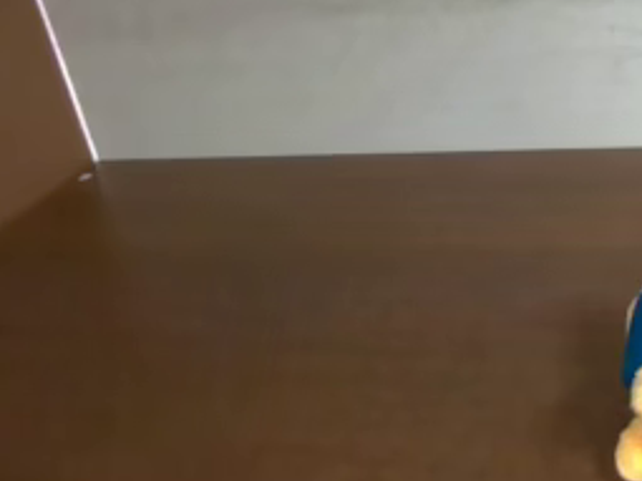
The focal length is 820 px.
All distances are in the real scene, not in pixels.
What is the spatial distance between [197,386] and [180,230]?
0.21 m

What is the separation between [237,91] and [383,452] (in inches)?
16.67

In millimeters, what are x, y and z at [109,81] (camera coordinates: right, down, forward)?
(-178, -138, 767)

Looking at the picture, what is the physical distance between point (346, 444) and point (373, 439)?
0.51 inches

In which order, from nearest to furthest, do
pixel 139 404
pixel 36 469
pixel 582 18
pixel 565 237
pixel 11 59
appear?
pixel 36 469, pixel 139 404, pixel 565 237, pixel 582 18, pixel 11 59

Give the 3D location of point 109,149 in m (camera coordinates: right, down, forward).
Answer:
(-0.187, -0.083, 0.806)

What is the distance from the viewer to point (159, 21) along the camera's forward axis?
71.4 cm

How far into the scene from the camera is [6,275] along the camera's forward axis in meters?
0.63

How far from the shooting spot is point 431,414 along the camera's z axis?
384 millimetres

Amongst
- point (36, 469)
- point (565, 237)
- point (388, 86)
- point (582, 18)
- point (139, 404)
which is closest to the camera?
point (36, 469)

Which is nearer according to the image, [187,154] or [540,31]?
[540,31]

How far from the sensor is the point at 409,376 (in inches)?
16.31

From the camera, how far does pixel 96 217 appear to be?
692 mm

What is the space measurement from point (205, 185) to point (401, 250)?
23.0 centimetres

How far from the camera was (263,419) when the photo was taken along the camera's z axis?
1.355 feet

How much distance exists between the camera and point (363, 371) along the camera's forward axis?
1.405 feet

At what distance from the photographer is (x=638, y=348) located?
1.061ft

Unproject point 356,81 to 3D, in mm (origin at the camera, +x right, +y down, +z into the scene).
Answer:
(30, -127, 667)

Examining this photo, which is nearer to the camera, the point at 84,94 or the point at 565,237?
the point at 565,237

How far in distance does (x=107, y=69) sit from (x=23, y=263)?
0.20 meters

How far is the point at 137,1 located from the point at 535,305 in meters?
0.44

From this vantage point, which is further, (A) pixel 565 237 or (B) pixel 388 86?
(B) pixel 388 86

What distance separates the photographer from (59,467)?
0.42 metres
